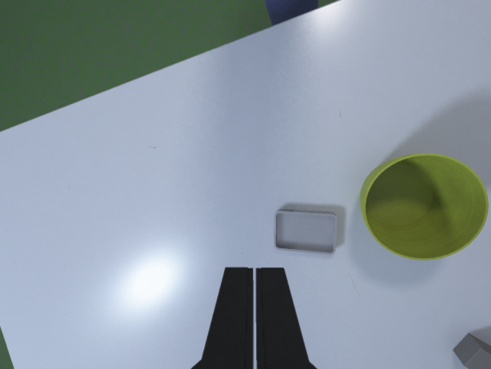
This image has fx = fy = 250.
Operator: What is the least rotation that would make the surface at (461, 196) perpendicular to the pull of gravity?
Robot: 82 degrees
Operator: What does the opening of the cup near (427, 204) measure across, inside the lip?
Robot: 8.4 centimeters
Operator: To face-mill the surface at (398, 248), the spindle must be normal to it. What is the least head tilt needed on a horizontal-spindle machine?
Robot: 4 degrees
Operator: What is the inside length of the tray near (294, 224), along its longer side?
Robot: 6.4 centimeters
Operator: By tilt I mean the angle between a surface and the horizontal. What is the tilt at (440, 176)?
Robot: 77 degrees
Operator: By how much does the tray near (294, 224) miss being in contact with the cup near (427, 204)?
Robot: 2.8 centimeters
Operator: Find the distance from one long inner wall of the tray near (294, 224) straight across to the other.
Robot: 4.2 centimeters
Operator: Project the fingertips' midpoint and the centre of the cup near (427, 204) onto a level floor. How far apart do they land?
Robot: 10.9 centimeters
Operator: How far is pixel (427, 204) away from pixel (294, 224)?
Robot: 13.5 centimeters
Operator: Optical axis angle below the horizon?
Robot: 74 degrees
